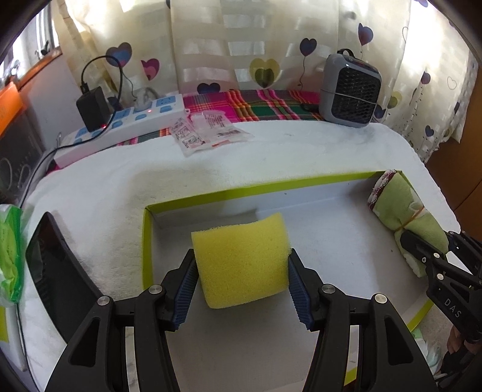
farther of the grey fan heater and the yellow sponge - the grey fan heater
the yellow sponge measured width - 54 millimeters
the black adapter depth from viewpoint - 189 millimeters
